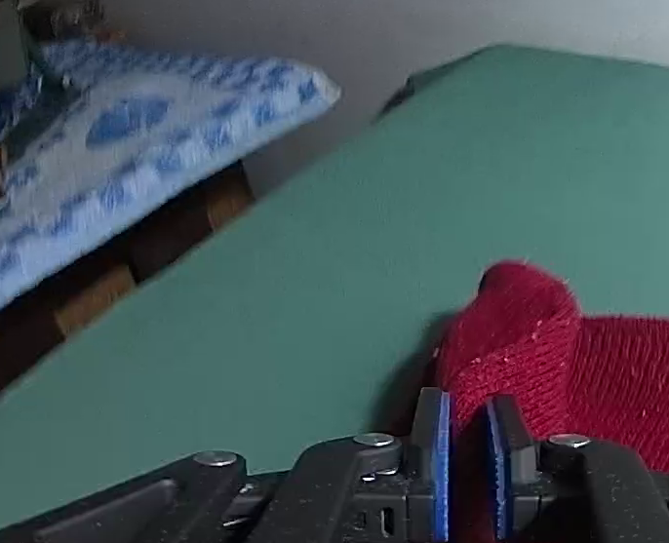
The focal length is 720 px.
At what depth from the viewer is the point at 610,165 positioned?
345 millimetres

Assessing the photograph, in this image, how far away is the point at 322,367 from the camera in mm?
283

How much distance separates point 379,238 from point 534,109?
141mm

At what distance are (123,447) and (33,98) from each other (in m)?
0.50

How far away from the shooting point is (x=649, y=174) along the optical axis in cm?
33.1

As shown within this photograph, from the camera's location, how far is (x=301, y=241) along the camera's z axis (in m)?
0.36

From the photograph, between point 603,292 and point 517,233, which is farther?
point 517,233

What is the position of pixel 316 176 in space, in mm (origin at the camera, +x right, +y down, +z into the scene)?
(-10, -52, 403)

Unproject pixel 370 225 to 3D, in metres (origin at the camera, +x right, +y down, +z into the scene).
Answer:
(0.017, -0.022, 0.352)

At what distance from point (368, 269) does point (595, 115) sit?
0.559 feet

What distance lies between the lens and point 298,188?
0.40 metres

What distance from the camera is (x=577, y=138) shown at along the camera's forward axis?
0.37 metres

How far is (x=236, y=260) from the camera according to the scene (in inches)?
14.01

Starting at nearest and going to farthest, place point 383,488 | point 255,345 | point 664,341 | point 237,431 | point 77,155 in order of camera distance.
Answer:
1. point 383,488
2. point 664,341
3. point 237,431
4. point 255,345
5. point 77,155

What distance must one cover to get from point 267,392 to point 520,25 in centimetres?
34.2

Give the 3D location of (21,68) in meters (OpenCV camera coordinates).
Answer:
(-0.293, -0.177, 0.606)

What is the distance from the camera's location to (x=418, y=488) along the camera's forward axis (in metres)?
0.10

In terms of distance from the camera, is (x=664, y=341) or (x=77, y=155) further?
(x=77, y=155)

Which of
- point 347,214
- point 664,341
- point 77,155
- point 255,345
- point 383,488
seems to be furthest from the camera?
point 77,155

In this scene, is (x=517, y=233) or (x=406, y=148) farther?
(x=406, y=148)

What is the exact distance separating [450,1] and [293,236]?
0.26 metres

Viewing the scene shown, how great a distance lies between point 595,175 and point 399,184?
0.10 m

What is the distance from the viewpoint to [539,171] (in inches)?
14.03
